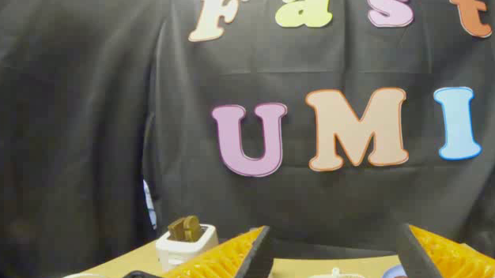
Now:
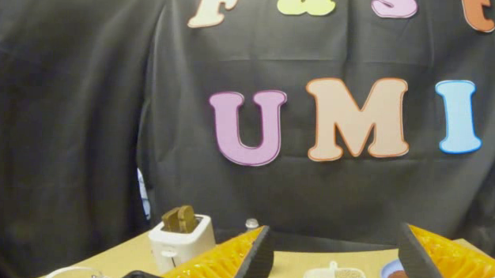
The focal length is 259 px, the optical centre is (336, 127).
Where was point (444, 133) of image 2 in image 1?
[444, 140]
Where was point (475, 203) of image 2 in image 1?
[476, 208]
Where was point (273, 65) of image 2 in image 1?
[273, 78]
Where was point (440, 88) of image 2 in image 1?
[438, 95]
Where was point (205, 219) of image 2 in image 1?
[210, 228]
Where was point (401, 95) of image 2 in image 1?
[399, 104]
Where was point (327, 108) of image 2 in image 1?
[327, 119]
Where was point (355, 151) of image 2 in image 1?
[355, 160]
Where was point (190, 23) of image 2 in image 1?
[191, 37]
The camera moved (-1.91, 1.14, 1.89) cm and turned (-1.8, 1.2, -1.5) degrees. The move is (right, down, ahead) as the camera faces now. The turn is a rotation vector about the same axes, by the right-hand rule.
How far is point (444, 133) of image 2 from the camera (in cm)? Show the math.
Same point in image 1: (444, 140)
Lens distortion: too large to triangulate
Estimated depth ≈ 90.9 cm
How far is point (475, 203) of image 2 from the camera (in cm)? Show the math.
Same point in image 1: (476, 208)
Lens distortion: too large to triangulate
Estimated depth ≈ 86.6 cm
